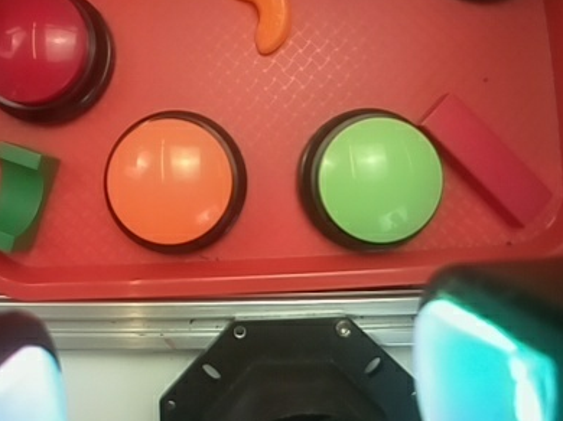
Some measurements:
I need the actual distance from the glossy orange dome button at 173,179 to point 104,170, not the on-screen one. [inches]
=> 2.3
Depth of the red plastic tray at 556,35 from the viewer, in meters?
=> 0.310
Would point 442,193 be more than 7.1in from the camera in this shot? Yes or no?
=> yes
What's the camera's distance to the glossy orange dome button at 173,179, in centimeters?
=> 26.1
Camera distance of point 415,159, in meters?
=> 0.272
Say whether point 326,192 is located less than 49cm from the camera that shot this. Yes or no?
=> yes
